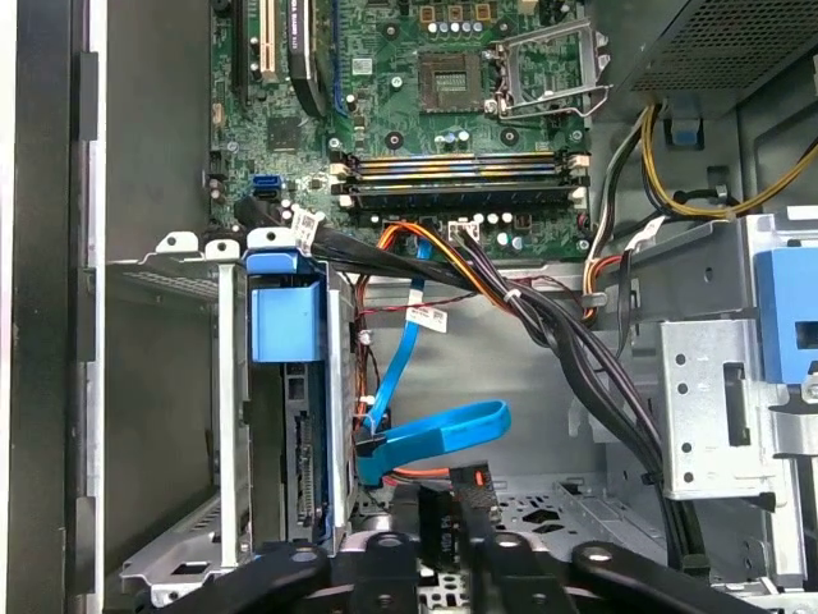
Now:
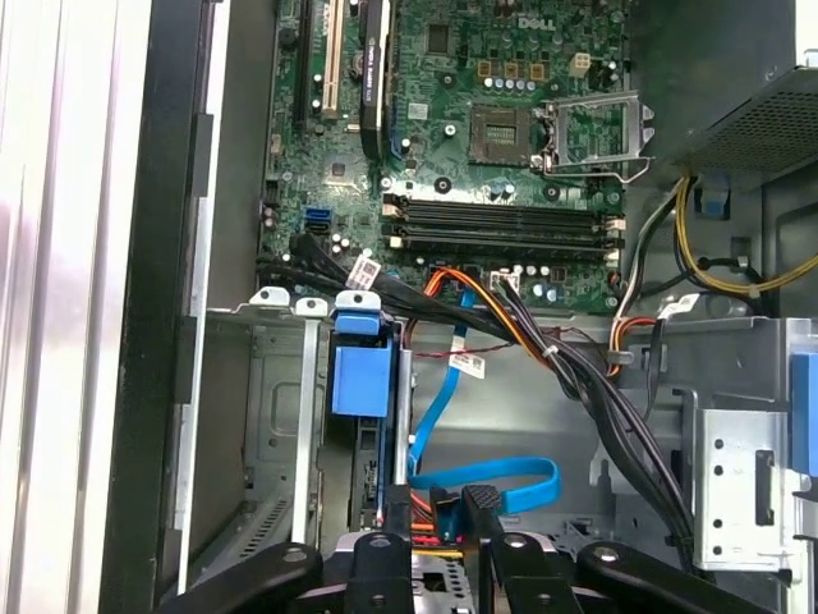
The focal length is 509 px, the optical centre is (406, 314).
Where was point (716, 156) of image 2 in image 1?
[676, 75]
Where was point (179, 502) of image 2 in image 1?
[90, 466]
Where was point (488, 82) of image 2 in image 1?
[432, 28]
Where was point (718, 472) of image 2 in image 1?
[683, 391]
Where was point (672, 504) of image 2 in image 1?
[648, 441]
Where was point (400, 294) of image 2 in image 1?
[347, 248]
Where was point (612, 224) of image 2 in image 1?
[575, 161]
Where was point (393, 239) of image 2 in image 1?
[342, 198]
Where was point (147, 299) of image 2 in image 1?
[37, 252]
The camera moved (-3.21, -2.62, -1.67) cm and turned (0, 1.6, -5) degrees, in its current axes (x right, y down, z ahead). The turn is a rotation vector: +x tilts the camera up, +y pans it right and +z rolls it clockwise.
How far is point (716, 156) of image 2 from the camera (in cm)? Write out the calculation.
Match in image 1: (676, 75)
Lens distortion: small
Without the rotation = (676, 75) rotated by (0, -1.6, 5) degrees = (677, 102)
Shift in y = 102 - 156 = -54 px
Pixels from centre = 102 - 314 = -212 px
Depth = (focal length * move down - pixels from centre * move ahead) / shift = (509 * (-2.62) - (-212) * (-1.67)) / (-54) = (-1333.58 - 354.04) / (-54) = -1687.62 / (-54) = 31.3 cm
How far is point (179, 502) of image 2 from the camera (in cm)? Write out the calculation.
Match in image 1: (90, 466)
Lens distortion: small
Without the rotation = (90, 466) rotated by (0, -1.6, 5) degrees = (58, 440)
Shift in x = 58 - 179 = -121 px
Pixels from centre = 58 - 406 = -348 px
Depth = (focal length * move right - pixels from centre * move ahead) / shift = (509 * (-3.21) - (-348) * (-1.67)) / (-121) = (-1633.89 - 581.16) / (-121) = -2215.05 / (-121) = 18.3 cm
